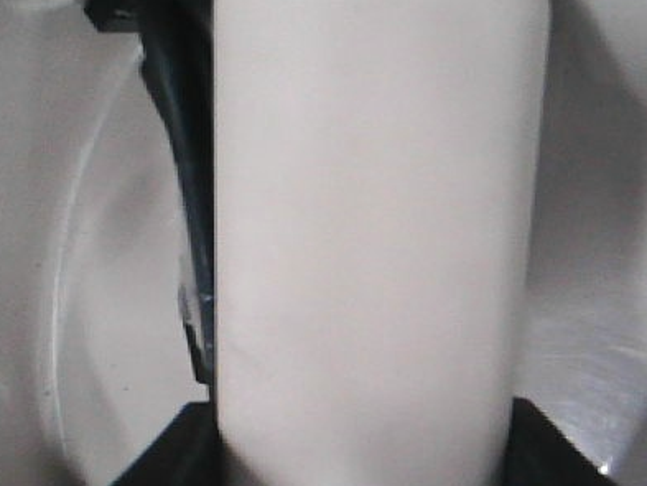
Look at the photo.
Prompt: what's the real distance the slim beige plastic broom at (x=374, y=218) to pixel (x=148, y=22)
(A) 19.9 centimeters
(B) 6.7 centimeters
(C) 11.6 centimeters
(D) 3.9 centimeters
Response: (B) 6.7 centimeters

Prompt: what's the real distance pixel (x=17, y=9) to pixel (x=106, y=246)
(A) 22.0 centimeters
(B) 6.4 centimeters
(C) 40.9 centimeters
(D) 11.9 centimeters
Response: (B) 6.4 centimeters

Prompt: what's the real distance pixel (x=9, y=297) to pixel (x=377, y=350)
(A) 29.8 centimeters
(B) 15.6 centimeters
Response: (B) 15.6 centimeters

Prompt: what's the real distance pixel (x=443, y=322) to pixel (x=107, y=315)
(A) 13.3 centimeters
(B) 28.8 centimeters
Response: (A) 13.3 centimeters

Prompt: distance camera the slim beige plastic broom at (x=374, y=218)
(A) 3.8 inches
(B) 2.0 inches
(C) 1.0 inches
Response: (A) 3.8 inches

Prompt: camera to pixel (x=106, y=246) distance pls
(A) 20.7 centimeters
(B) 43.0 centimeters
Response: (A) 20.7 centimeters

